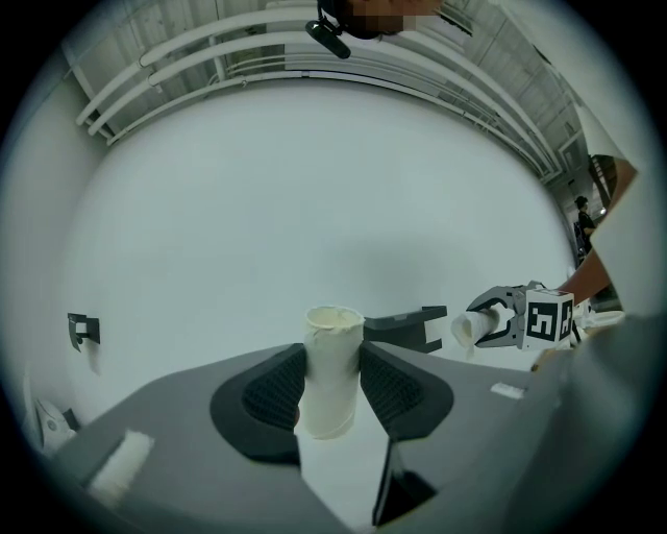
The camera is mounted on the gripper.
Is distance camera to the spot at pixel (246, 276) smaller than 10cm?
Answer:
no
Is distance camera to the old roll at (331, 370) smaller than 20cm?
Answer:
yes
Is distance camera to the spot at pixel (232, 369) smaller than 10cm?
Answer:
yes
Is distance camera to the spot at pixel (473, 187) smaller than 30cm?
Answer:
no
